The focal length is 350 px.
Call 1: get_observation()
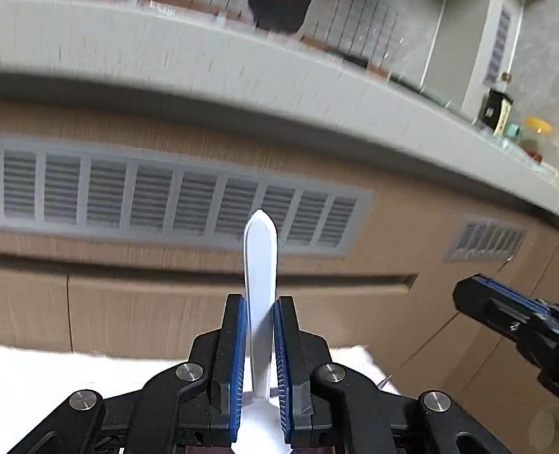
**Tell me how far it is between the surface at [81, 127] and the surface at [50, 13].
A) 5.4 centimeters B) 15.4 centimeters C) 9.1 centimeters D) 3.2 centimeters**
C

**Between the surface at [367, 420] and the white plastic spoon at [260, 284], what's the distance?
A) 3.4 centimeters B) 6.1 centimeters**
B

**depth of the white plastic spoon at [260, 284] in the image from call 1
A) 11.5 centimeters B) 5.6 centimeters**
A

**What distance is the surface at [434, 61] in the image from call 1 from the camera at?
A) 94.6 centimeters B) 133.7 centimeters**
A

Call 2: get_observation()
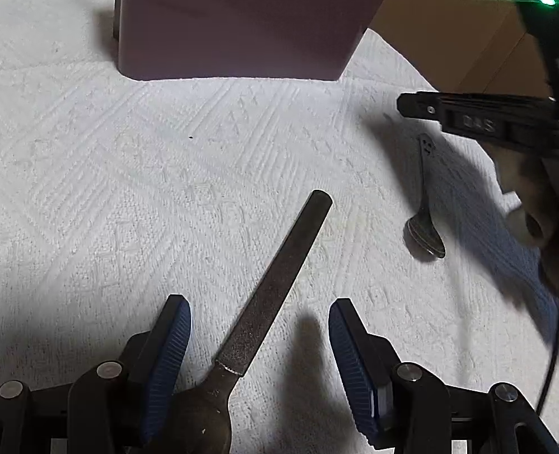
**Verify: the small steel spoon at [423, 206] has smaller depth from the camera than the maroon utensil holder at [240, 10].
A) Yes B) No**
B

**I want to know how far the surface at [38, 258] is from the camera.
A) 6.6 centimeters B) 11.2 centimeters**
B

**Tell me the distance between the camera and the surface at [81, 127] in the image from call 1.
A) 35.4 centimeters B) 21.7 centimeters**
B

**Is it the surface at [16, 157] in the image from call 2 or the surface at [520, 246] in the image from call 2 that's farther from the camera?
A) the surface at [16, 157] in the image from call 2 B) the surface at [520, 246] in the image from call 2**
B

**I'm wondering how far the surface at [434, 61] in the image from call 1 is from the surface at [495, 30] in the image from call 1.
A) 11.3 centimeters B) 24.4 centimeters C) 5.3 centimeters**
B

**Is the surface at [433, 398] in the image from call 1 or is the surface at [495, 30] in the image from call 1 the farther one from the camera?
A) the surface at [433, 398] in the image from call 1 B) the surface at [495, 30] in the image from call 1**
B

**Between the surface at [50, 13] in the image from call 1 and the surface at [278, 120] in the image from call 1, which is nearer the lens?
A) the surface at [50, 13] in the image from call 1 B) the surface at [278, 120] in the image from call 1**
A

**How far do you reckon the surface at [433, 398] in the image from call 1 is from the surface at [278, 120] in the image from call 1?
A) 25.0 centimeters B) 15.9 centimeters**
A

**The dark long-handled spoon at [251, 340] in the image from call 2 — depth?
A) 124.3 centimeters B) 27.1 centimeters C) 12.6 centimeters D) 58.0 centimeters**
C

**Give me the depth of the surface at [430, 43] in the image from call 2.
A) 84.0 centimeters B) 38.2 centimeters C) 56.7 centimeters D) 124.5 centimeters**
C

